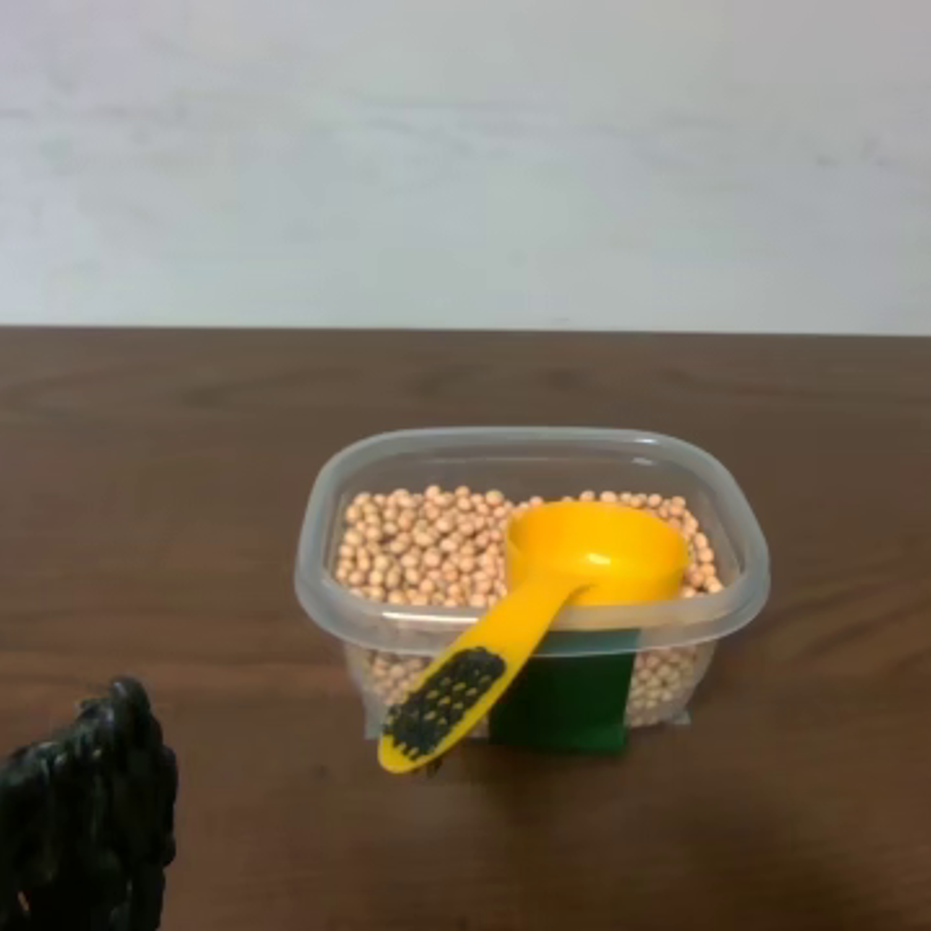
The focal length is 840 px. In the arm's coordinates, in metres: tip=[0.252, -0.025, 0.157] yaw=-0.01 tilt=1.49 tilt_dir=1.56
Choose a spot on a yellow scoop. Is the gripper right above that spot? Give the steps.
Yellow scoop: at (596, 554)
Spot straight below the gripper: below the picture
Gap right in the picture ~ 0.016 m
Gap up in the picture ~ 0.174 m
Picture right, in the arm's axes = (cos(yaw), sin(yaw)) = (cos(-0.01), sin(-0.01)) = (1.000, -0.010)
Picture up, in the arm's axes = (-sin(yaw), cos(yaw)) = (0.010, 1.000)
Move = gap right * picture right + gap up * picture up = 0.016 * (1.000, -0.010) + 0.174 * (0.010, 1.000) = (0.018, 0.174) m
New position = tip + move = (0.252, -0.025) + (0.018, 0.174) = (0.270, 0.149) m
Distance to move = sqrt(0.018**2 + 0.174**2) = 0.175 m
Lined up (within 0.02 m)? 0.175 >= 0.02, so no
